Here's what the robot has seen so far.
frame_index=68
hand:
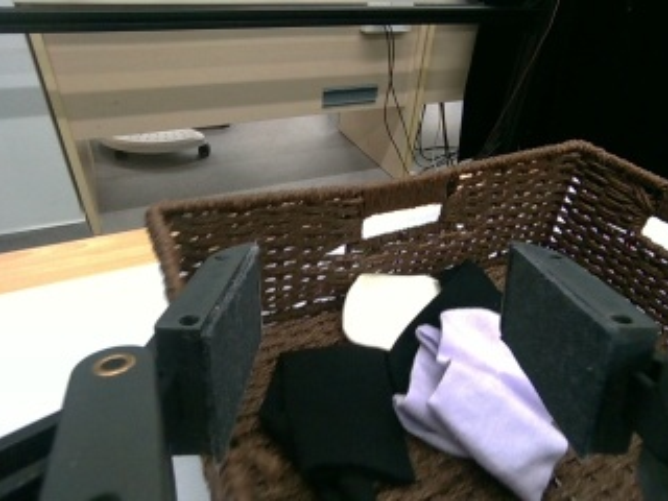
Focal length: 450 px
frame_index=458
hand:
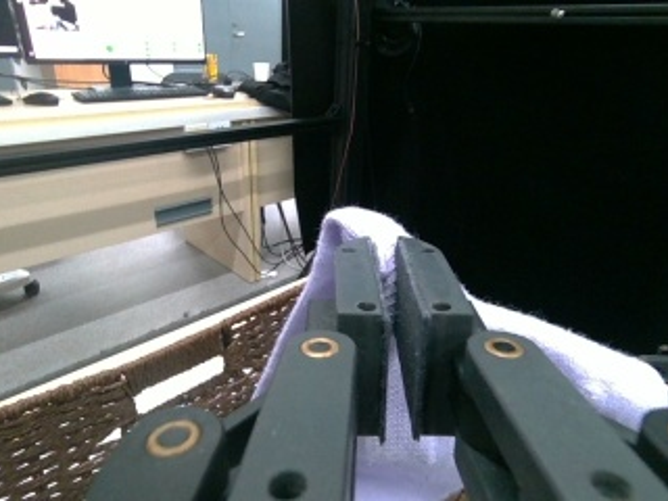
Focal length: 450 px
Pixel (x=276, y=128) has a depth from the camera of 144.5 centimetres.
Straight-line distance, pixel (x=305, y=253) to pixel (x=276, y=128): 62.1 centimetres.
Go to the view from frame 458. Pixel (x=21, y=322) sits 161.7 centimetres from the camera.
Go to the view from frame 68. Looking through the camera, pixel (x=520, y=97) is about 149.4 centimetres away.
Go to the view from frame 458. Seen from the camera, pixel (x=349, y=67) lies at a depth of 148.1 centimetres.
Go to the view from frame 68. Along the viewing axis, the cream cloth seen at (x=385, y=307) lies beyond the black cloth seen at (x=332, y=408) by 6.8 centimetres.
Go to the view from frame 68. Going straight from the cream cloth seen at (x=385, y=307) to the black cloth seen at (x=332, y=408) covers 9.7 centimetres.
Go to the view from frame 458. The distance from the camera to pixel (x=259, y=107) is 159.4 centimetres.
